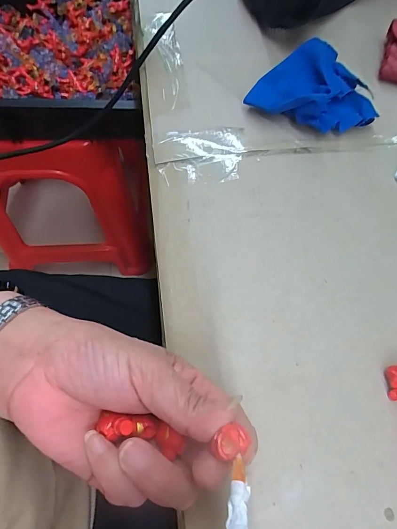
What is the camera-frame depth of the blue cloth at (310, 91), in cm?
30.8
